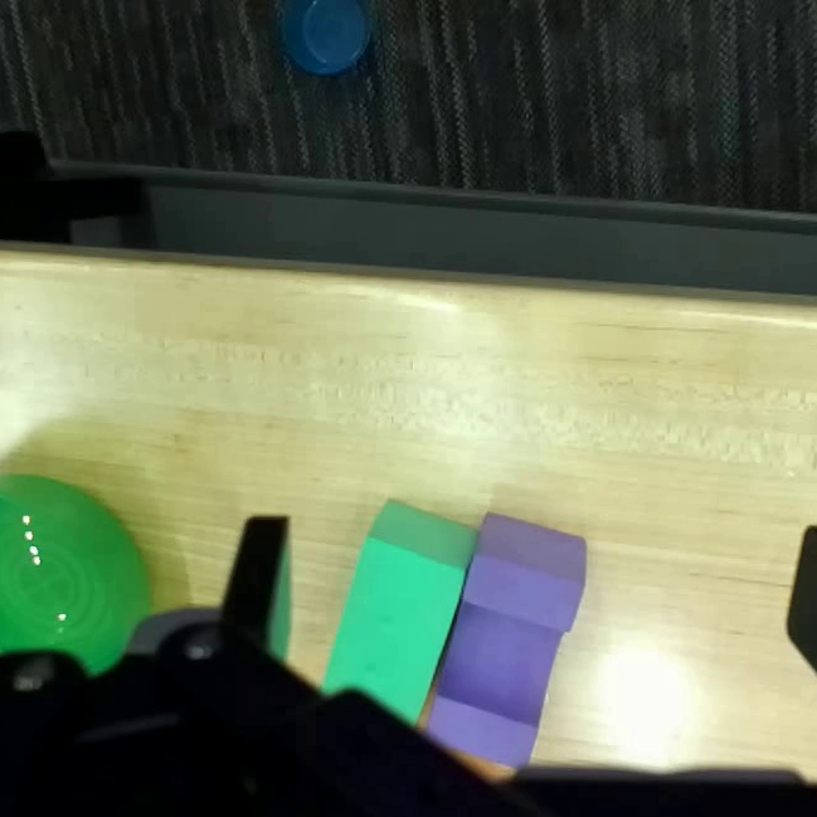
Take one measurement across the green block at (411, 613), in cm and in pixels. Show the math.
Actual span ≈ 3.6 cm
Opposite edges: (348, 593), (450, 626)
Span in the image = √((450 - 348)² + (626 - 593)²) = 107 px
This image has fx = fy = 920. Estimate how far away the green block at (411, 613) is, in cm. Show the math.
Distance = focal length · actual span / span in the image = 920 · 3.6 / 107 = 31.0 cm
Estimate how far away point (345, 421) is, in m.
0.342
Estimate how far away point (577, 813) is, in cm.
8.6
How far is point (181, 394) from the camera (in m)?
0.356
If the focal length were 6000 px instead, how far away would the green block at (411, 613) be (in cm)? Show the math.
Distance = focal length · actual span / span in the image = 6000 · 3.6 / 107 = 201.9 cm
